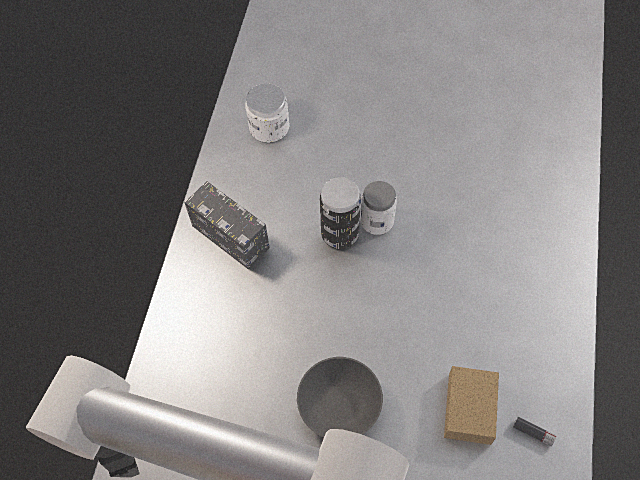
### Okay, the battery located at (x=534, y=431) versus the spot at (x=278, y=132): which one's closer to the camera?
the battery located at (x=534, y=431)

### Distance of the spot at (x=490, y=429) from the lens?
roughly 1.28 metres

### Depth estimate for the box located at (x=472, y=405), please.
roughly 1.30 metres

### Give me the range from the camera to the bowl located at (x=339, y=396).
roughly 1.36 metres

